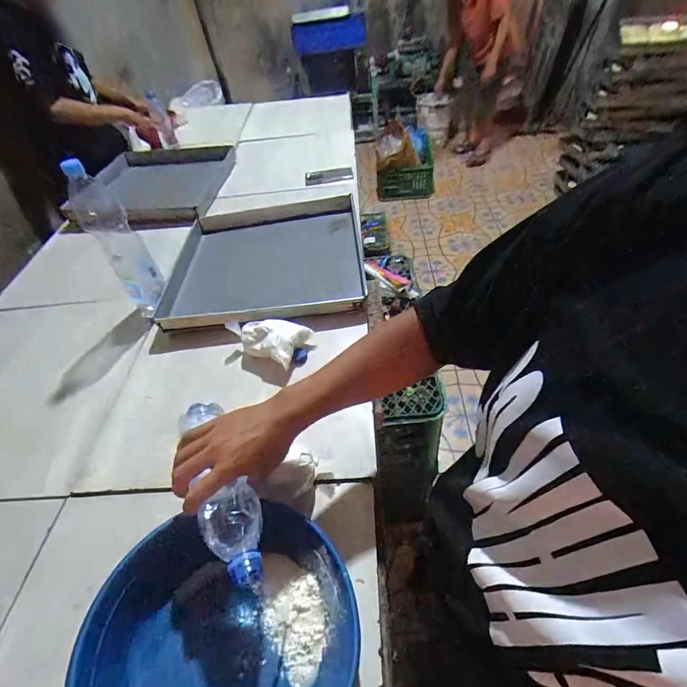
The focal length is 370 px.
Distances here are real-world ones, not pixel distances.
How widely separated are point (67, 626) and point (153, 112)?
1.64m

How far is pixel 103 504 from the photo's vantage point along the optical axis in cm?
63.9

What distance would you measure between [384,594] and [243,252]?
1.07m

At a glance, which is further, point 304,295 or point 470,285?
point 304,295

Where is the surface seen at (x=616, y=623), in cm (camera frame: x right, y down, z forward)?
(15.2, 15.6, 20.5)

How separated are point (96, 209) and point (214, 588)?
2.334 ft

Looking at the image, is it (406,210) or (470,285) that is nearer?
(470,285)

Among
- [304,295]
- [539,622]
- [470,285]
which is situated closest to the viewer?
[539,622]

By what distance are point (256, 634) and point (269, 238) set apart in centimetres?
101.6

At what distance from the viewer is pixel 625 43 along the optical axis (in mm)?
1988

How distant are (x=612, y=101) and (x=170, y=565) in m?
2.86

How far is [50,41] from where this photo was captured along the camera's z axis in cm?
133.2

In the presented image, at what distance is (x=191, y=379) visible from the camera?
2.362ft

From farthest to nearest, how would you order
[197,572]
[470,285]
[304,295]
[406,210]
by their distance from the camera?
[406,210]
[304,295]
[197,572]
[470,285]

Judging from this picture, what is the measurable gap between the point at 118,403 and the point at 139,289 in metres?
0.26

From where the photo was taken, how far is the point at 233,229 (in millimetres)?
1091

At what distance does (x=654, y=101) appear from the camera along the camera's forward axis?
6.710 feet

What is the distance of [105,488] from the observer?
0.58 meters

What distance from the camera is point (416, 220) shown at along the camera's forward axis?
2732 millimetres

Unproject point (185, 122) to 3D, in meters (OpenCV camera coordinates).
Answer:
(-0.759, -1.067, 1.770)

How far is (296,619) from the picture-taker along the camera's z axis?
42.4 cm

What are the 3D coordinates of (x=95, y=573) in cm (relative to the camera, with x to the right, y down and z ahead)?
(-40.8, 37.9, 60.3)

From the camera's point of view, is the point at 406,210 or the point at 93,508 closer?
the point at 93,508
